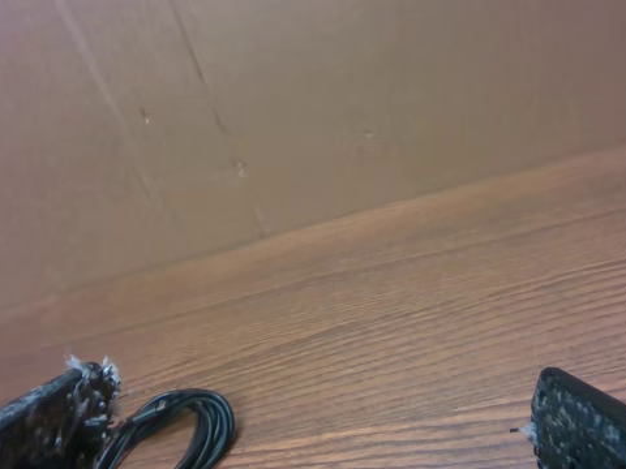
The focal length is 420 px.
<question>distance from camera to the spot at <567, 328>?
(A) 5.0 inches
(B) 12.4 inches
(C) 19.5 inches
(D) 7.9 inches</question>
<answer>B</answer>
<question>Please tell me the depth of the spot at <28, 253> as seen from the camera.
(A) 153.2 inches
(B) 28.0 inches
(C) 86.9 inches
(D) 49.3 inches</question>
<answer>B</answer>
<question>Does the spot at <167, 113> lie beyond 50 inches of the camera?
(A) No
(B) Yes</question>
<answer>A</answer>
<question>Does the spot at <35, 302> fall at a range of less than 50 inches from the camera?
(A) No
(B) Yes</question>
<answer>B</answer>
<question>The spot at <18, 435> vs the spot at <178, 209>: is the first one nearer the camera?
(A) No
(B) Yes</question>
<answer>B</answer>
